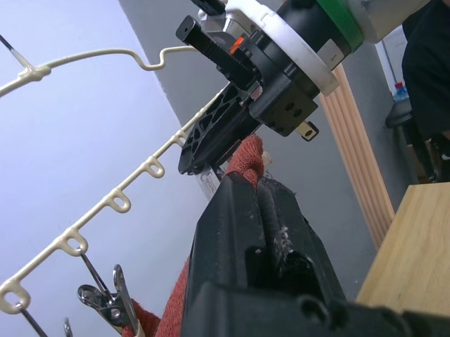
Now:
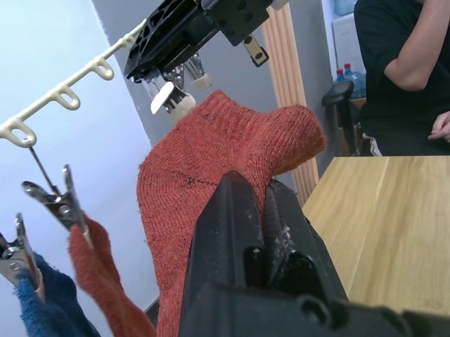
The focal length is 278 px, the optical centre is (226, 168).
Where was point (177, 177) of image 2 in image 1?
hidden
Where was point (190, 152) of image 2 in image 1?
hidden
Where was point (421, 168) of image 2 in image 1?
out of view
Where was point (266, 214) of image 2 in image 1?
on the gripper
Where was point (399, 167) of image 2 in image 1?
out of view
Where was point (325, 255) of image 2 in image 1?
on the gripper
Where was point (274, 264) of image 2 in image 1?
on the gripper
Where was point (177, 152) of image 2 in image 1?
hidden
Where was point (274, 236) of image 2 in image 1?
on the gripper
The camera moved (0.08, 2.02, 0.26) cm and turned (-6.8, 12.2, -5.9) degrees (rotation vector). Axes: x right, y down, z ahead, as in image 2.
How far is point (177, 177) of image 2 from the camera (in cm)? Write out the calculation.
In image 1: hidden, so can't triangulate
Estimated depth ~ 11.7 cm
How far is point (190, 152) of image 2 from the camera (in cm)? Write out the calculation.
In image 1: hidden, so can't triangulate
Estimated depth ~ 12.1 cm
